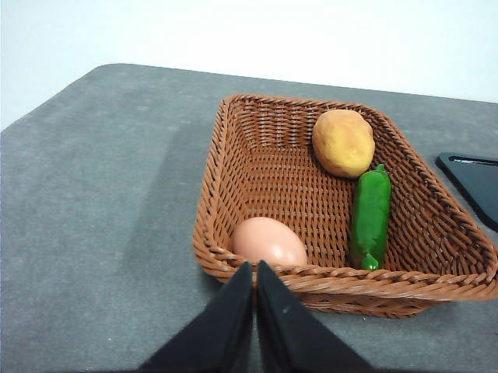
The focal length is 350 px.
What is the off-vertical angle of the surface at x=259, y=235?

roughly 71 deg

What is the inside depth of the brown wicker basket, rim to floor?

roughly 2.2 inches

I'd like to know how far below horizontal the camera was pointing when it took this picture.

roughly 33 deg

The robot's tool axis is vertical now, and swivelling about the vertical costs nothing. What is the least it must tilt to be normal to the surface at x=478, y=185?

roughly 2 deg

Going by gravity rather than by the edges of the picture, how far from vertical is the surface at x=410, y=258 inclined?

roughly 23 deg

